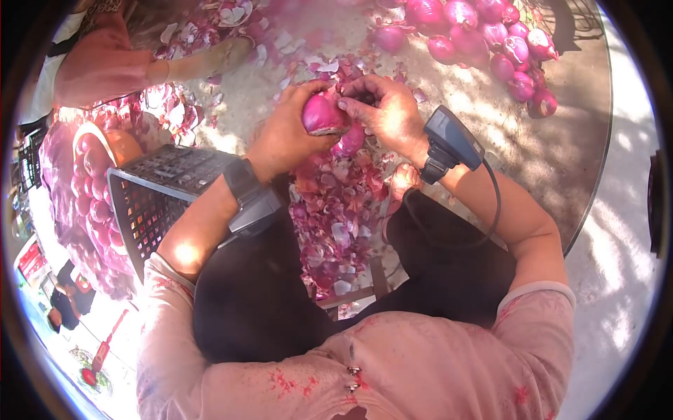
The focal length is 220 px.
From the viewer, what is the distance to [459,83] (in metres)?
0.46

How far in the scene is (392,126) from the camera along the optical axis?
0.728 feet

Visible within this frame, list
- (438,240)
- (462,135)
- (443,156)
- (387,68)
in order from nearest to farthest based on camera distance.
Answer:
1. (462,135)
2. (443,156)
3. (438,240)
4. (387,68)

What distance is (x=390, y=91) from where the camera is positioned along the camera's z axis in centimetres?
21.2

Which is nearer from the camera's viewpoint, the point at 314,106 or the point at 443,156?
the point at 443,156

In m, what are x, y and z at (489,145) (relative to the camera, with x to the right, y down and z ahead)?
(0.476, -0.184, 0.534)

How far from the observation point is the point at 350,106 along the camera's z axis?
0.23 metres

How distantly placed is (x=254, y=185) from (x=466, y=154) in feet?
0.77

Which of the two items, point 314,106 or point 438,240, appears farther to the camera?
point 438,240

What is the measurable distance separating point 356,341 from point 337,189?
427 mm

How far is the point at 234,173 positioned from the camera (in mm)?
232

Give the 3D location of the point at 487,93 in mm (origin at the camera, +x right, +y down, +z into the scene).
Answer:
(449, -333, 465)

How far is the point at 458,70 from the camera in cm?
44.0

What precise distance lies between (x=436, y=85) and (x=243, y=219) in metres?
0.56

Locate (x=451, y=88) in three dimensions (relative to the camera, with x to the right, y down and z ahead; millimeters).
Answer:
(312, -318, 467)

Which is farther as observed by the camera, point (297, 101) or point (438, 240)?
point (438, 240)

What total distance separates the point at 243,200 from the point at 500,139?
72.8cm

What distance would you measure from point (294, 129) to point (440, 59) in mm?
482

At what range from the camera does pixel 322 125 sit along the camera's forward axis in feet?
0.83

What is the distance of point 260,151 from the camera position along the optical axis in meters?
0.24

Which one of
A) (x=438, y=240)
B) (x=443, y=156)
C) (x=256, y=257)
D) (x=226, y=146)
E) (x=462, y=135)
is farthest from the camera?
(x=226, y=146)

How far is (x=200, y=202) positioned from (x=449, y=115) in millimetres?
297

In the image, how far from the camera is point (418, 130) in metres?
0.21
